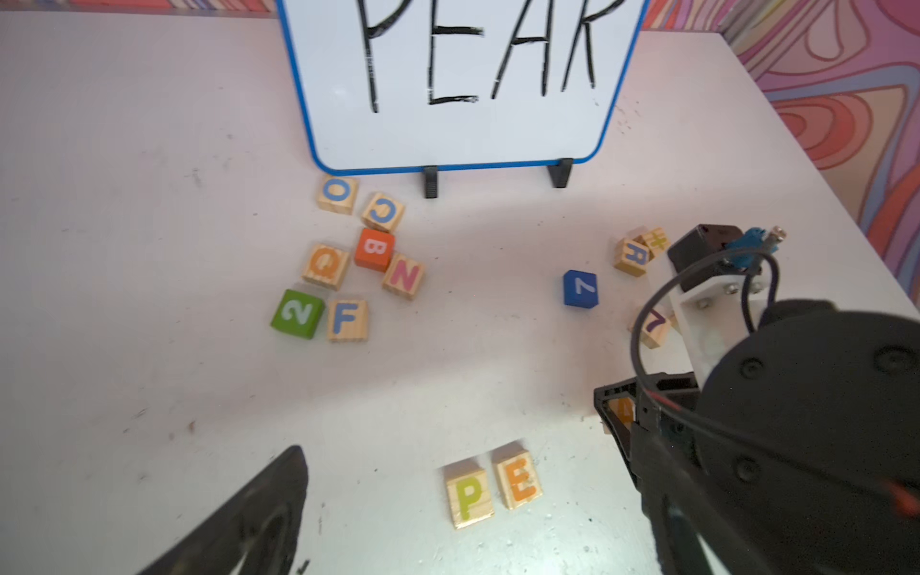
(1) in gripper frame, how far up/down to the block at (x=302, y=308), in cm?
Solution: Down by 4.4 cm.
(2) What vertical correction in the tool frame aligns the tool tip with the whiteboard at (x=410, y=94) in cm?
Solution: Up by 9.8 cm.
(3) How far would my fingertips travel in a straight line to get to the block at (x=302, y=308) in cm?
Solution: 20.5 cm.
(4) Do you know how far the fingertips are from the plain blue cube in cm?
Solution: 25.3 cm.
